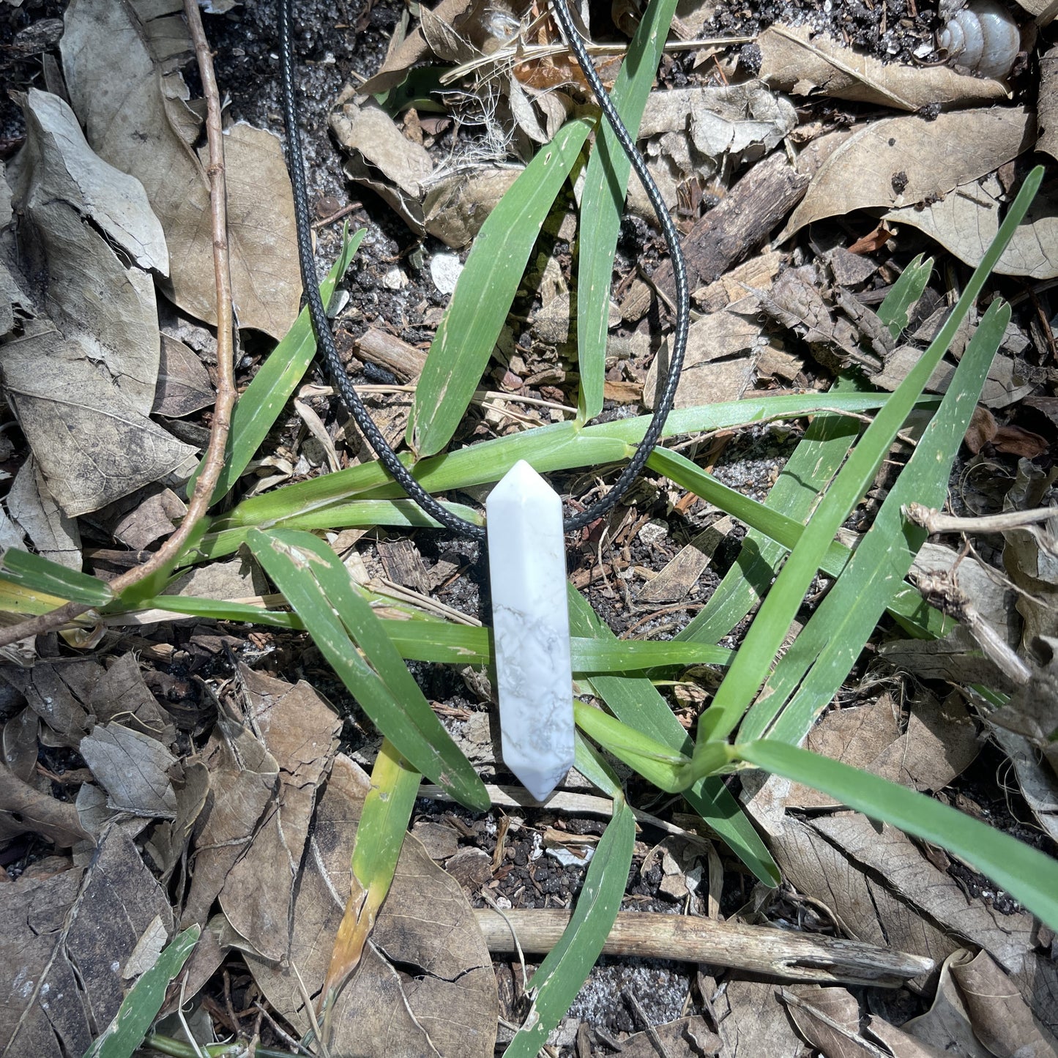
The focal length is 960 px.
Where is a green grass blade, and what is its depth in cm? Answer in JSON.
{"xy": [534, 452], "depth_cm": 11.6}
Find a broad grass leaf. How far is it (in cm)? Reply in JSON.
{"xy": [487, 293], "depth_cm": 11.4}
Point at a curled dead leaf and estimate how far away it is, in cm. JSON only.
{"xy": [862, 74], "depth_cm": 12.3}
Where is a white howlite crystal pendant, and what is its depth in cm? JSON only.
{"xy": [532, 627], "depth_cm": 10.7}
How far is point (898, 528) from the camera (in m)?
0.110
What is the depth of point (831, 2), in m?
0.125
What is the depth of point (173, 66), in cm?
11.8
